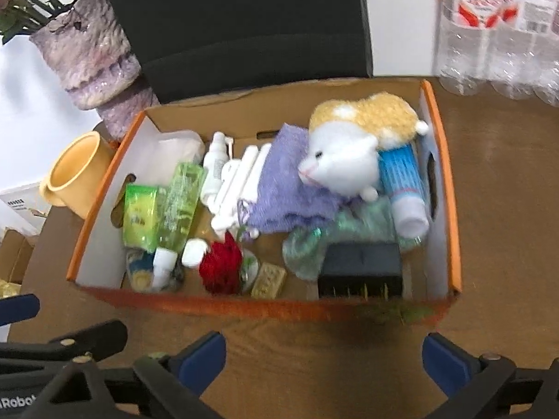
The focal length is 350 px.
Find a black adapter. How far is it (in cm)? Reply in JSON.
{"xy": [362, 269], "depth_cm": 23.6}
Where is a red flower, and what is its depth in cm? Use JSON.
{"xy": [221, 267], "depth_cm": 26.2}
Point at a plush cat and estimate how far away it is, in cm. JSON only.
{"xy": [348, 154], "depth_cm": 24.6}
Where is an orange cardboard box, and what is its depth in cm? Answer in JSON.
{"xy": [233, 305], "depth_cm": 24.0}
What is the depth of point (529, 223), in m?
0.291
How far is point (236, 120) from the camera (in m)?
0.365
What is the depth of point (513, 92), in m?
0.376
